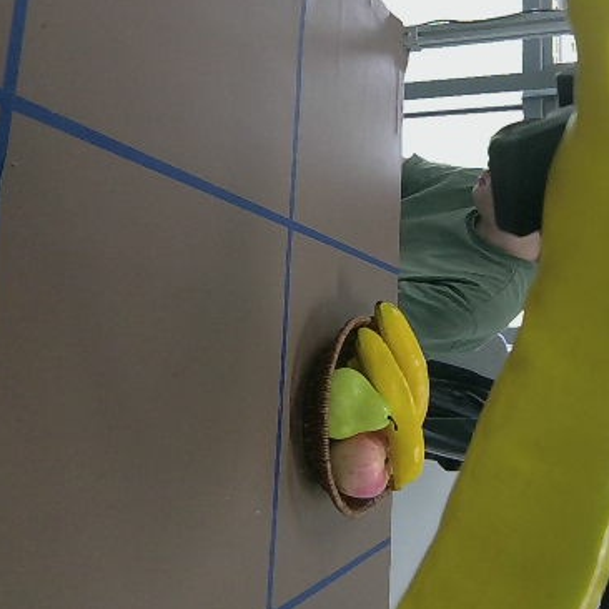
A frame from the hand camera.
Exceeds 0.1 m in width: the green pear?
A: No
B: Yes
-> A
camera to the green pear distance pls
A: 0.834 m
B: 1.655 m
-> A
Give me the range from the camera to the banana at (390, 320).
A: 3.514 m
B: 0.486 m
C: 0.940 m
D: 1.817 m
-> C
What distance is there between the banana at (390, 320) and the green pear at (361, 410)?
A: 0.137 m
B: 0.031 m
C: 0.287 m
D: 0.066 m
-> A
